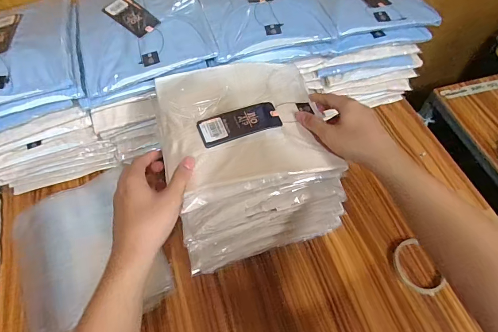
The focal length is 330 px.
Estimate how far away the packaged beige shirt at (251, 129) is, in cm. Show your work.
Opposite edges: (162, 151), (319, 113)
Physical size ≈ 24.2 cm
Size in pixels = √((319 - 162)² + (151 - 113)²) = 162 px
Depth = focal length · physical size / size in pixels = 330 · 24.2 / 162 = 49.3 cm
